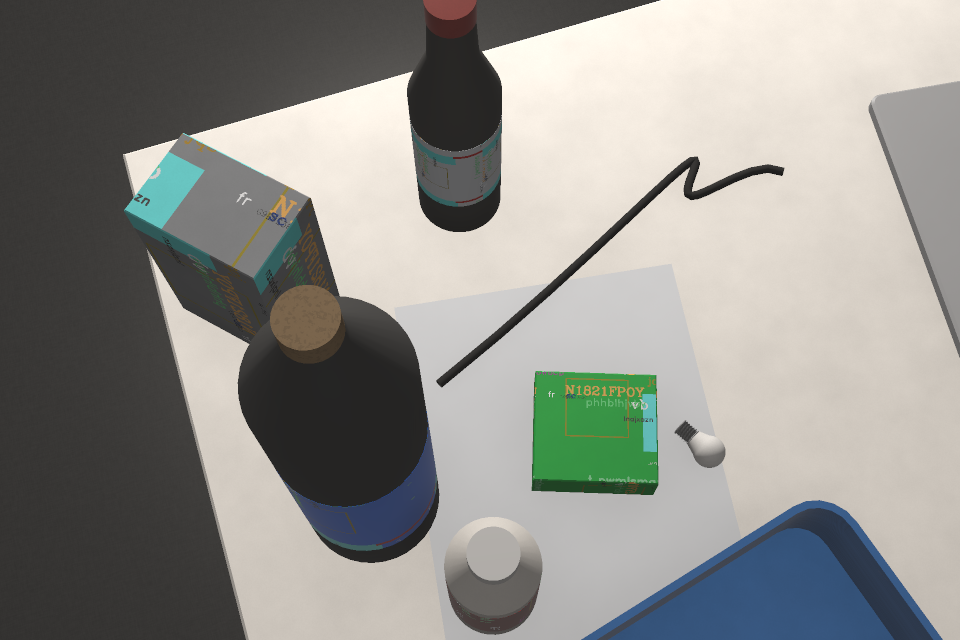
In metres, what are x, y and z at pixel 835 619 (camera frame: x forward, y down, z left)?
(0.753, 0.190, -0.225)

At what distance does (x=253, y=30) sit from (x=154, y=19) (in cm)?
17.4

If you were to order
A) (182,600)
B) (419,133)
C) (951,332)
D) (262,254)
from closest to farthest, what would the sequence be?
(262,254) < (419,133) < (951,332) < (182,600)

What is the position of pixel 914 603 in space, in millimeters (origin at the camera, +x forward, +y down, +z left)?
(702, 167, -256)

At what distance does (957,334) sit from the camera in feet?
2.688

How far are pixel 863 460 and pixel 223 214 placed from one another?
447mm

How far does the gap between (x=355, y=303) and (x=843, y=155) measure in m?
0.469

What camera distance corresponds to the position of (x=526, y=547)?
683 millimetres

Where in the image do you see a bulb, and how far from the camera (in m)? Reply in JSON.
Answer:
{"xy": [702, 445], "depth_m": 0.780}

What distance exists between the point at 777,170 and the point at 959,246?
0.138 m

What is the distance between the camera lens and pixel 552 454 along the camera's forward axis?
76.9 cm

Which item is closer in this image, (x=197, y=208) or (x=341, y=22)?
(x=197, y=208)

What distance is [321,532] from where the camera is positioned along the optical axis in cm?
72.3

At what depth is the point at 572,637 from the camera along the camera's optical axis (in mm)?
753

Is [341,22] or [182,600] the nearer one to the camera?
[182,600]

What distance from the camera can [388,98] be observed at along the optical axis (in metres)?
0.907

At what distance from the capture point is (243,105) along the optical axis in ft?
6.511

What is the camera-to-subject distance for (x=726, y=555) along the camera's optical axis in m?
0.714
